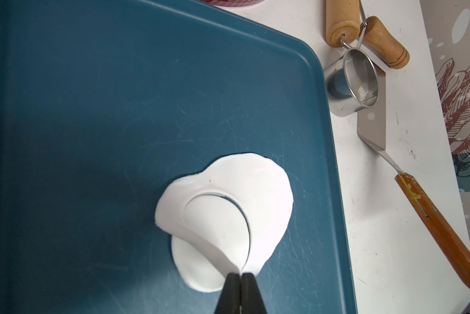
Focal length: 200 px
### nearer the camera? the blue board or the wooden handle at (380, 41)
The blue board is closer.

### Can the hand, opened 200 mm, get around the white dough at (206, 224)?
yes

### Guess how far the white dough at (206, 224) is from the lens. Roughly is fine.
Close to 148 mm.

